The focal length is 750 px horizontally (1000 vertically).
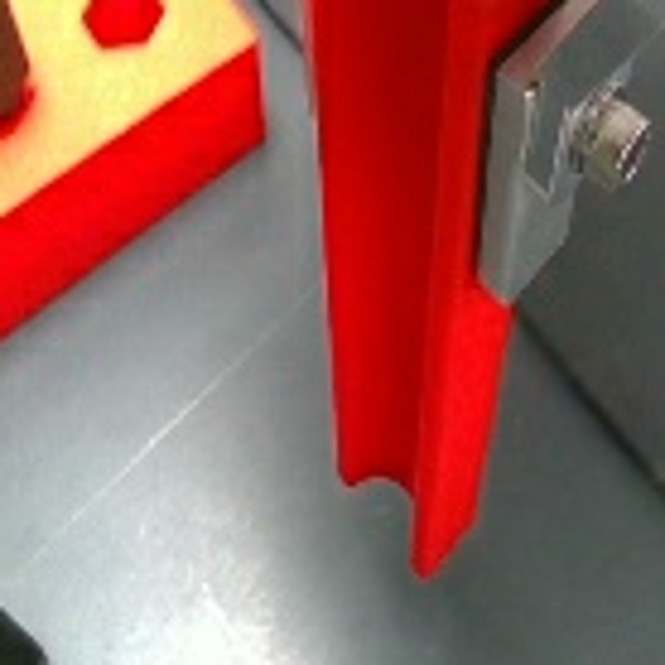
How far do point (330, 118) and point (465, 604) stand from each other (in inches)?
6.66

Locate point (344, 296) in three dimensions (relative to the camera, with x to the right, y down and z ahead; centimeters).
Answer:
(0.3, -0.7, 19.7)

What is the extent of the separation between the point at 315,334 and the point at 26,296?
0.392 ft

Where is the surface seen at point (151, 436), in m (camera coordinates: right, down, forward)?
(-0.072, 0.031, 0.308)

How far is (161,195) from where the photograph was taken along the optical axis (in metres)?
0.340

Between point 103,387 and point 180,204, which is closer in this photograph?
point 103,387

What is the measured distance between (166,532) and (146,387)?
0.158 ft

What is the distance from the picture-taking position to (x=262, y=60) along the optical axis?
0.387 metres

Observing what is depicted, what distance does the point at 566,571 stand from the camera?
0.285 m

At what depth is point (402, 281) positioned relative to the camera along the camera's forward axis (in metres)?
0.196

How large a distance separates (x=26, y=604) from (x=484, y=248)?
21.5 centimetres

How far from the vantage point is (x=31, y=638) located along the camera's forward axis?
0.878 ft

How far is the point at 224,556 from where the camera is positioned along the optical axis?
0.948 ft

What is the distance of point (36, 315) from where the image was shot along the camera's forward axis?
1.082ft

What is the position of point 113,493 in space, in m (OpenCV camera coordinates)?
(-0.084, 0.047, 0.299)

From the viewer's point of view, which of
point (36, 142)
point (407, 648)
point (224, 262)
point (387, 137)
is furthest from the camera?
point (224, 262)

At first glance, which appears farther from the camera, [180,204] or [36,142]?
[180,204]

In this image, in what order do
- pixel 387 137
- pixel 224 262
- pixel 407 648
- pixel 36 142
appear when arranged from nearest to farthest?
1. pixel 387 137
2. pixel 407 648
3. pixel 36 142
4. pixel 224 262

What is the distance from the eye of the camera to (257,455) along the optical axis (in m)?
0.305

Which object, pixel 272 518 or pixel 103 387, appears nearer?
pixel 272 518

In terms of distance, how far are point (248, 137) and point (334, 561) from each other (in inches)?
6.18

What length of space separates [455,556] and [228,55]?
0.592 ft

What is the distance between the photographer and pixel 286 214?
350 millimetres
